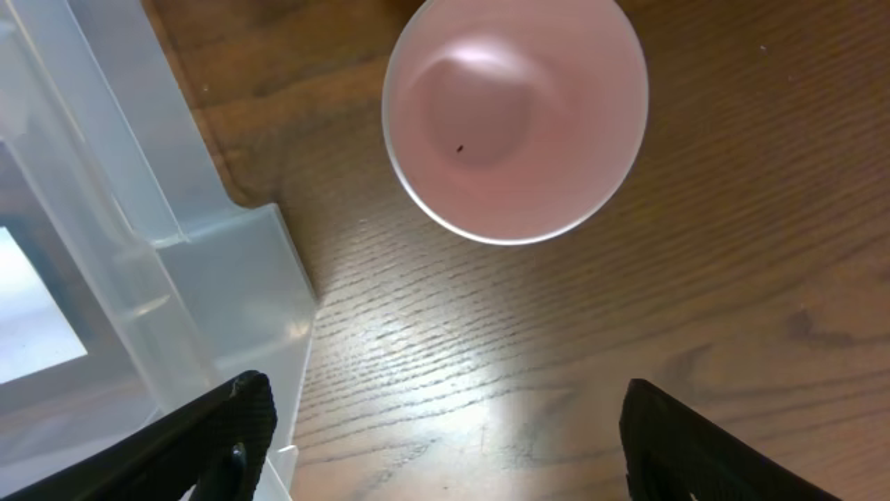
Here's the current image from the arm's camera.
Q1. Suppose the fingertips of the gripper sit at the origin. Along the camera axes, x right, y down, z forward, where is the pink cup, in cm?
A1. (3.5, -10.8, 11.1)

